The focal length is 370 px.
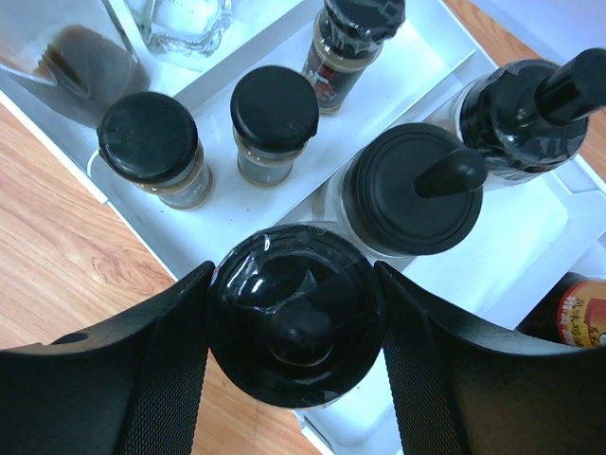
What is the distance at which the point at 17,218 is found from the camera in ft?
0.806

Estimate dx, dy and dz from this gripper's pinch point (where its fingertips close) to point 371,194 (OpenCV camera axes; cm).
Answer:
(3.4, -3.4, 1.5)

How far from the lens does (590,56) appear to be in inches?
5.85

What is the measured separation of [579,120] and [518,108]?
0.032m

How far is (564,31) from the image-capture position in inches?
12.39

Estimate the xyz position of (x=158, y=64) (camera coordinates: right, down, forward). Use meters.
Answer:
(-0.102, -0.117, 0.266)

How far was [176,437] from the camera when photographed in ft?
0.324

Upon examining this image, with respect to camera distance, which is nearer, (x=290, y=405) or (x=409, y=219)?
(x=290, y=405)

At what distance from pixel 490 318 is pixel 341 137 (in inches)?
6.86

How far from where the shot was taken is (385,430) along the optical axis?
25.1cm

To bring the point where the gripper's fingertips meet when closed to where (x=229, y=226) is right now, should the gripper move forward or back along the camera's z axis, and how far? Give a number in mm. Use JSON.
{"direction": "forward", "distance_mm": 111}

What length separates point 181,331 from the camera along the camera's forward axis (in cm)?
10.3

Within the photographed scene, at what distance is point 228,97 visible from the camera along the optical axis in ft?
0.876

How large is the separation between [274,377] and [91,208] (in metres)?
0.201

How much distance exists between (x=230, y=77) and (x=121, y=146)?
0.133 meters

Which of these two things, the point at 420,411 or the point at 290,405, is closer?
the point at 420,411

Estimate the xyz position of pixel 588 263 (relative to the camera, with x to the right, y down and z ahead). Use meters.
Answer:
(0.239, 0.031, 0.299)

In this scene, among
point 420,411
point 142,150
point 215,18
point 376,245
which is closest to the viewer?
point 420,411

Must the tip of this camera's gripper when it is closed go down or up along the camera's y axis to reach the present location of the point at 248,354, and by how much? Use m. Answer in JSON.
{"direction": "down", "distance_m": 0.022}

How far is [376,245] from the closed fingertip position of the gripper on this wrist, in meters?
0.049

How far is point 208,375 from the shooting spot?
25.4cm

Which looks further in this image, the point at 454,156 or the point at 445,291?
the point at 445,291

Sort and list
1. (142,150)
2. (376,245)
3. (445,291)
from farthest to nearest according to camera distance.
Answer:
(445,291), (376,245), (142,150)

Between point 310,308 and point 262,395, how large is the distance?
0.033m

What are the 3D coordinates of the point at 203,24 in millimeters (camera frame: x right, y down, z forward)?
(-64, -134, 242)

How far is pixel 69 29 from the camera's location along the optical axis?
166 millimetres

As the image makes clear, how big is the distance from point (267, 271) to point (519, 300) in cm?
22.4
